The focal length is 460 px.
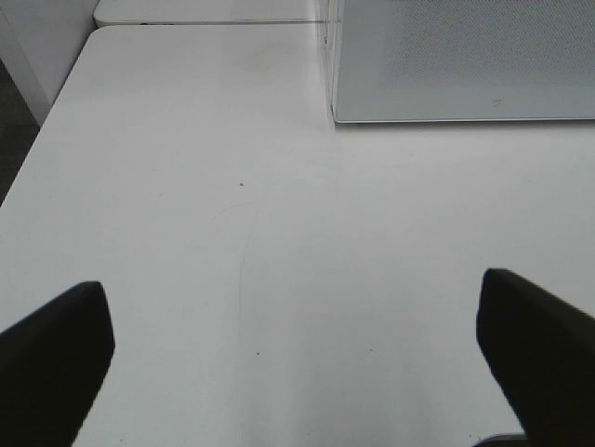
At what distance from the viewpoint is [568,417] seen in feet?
0.286

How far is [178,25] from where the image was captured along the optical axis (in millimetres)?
700

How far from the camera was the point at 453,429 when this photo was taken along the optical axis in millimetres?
327

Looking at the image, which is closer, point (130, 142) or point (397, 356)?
point (397, 356)

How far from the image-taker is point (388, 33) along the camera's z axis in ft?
1.433

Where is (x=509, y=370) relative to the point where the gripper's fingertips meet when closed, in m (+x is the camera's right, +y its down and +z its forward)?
(0.050, 0.007, -0.013)

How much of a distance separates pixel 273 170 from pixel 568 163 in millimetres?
317

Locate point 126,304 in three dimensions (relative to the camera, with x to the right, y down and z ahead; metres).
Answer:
(-0.145, 0.086, 0.396)

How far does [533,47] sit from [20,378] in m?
0.498

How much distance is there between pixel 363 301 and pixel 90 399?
30.5 cm

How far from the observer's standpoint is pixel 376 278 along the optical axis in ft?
1.338

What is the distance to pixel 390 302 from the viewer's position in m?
0.393

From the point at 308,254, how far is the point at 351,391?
12.7cm

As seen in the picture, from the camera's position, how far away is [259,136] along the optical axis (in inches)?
21.06

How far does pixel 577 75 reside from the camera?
478mm

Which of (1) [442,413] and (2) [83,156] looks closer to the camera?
(1) [442,413]

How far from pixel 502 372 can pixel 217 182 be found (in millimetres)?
403

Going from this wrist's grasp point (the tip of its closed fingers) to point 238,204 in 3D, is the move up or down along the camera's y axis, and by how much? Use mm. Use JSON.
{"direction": "up", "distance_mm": 30}

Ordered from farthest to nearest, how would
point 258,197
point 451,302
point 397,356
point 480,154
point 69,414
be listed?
point 480,154, point 258,197, point 451,302, point 397,356, point 69,414

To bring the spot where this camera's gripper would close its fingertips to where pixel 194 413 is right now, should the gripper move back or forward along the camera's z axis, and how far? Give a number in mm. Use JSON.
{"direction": "forward", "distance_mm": 216}

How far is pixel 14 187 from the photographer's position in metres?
0.487

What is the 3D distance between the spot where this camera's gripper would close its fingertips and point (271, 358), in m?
0.259

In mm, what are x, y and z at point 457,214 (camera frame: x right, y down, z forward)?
(160, 11, 454)

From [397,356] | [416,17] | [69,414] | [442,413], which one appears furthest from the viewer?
[416,17]

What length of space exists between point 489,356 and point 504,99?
44.8 centimetres

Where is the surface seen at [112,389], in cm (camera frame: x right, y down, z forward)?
(-13.8, 14.0, 34.9)

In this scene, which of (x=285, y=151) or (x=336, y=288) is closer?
(x=336, y=288)
